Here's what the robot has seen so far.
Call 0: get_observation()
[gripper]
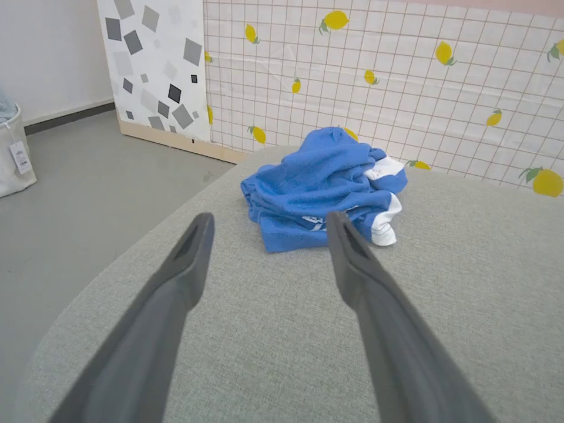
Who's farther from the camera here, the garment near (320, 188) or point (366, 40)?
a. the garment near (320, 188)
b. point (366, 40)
b. point (366, 40)
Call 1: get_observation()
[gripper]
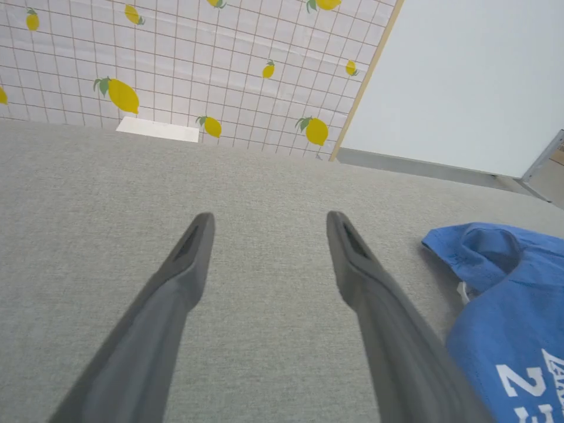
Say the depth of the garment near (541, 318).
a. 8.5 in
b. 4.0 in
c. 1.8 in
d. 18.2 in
a. 8.5 in
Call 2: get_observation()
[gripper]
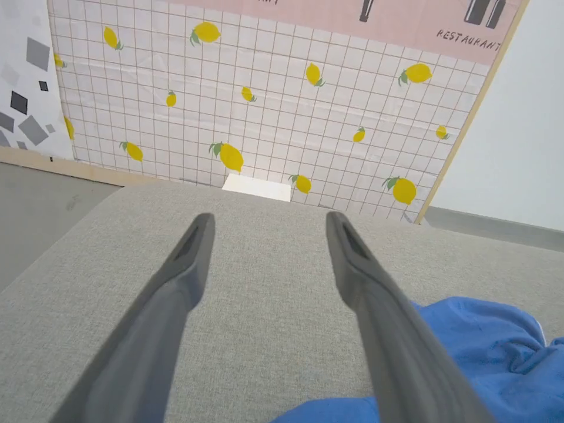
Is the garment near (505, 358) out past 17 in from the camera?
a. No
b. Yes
a. No
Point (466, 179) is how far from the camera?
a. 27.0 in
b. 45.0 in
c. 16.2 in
b. 45.0 in
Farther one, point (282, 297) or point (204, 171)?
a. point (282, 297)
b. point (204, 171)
b. point (204, 171)
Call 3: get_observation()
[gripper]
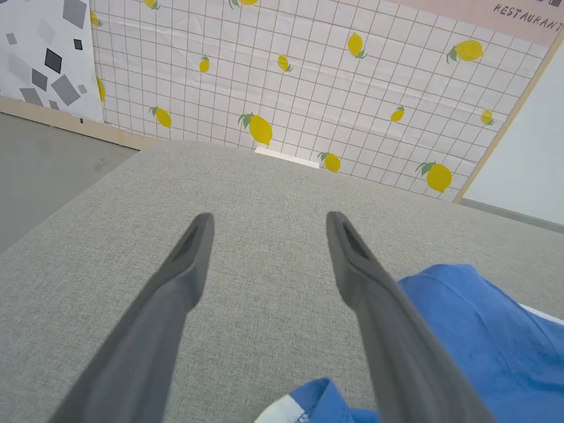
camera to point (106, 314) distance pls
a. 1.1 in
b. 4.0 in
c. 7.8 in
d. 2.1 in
c. 7.8 in
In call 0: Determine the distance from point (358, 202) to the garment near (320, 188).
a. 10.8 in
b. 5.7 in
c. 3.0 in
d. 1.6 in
d. 1.6 in
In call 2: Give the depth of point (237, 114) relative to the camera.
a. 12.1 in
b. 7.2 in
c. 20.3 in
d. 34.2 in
d. 34.2 in
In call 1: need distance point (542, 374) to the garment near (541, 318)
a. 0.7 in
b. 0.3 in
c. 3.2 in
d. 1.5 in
d. 1.5 in
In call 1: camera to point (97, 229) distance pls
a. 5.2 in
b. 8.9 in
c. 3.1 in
b. 8.9 in
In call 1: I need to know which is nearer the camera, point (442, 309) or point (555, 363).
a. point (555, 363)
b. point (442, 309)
a. point (555, 363)
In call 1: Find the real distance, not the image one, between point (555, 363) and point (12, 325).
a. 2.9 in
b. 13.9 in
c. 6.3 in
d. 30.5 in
b. 13.9 in
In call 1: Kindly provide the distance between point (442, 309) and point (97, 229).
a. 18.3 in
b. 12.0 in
b. 12.0 in
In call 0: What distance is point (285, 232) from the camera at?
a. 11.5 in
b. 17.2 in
a. 11.5 in
